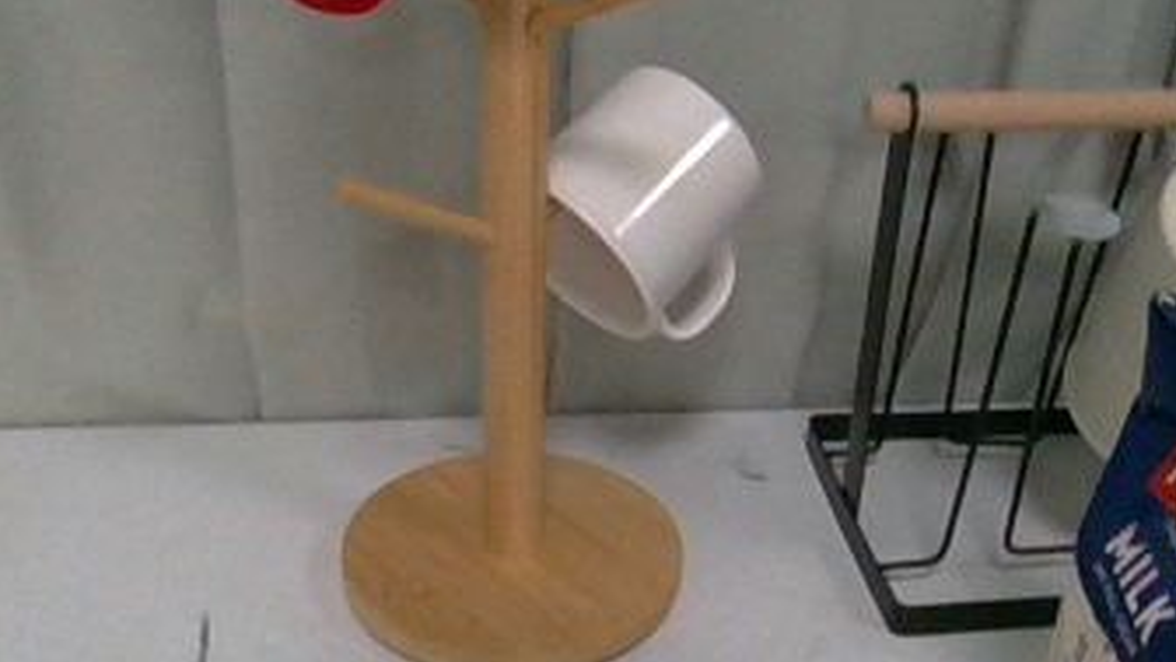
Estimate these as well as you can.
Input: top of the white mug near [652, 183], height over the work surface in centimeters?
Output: 16.8 cm
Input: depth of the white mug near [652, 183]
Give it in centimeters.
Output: 45.5 cm
